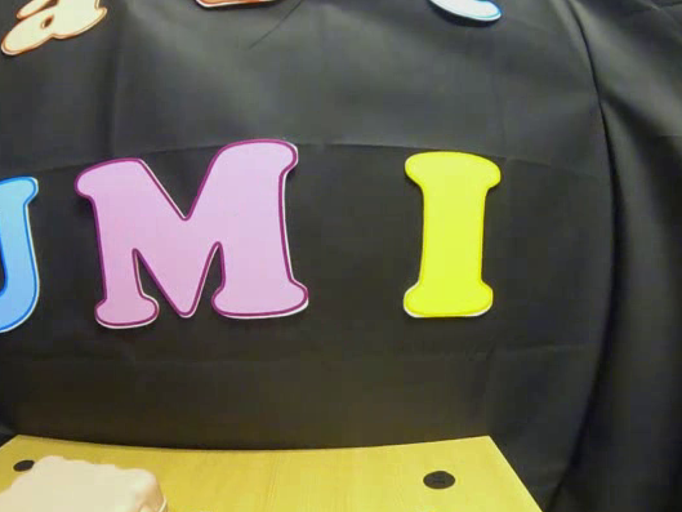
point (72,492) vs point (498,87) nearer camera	point (72,492)
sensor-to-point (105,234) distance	22.2 in
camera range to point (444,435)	28.0 in
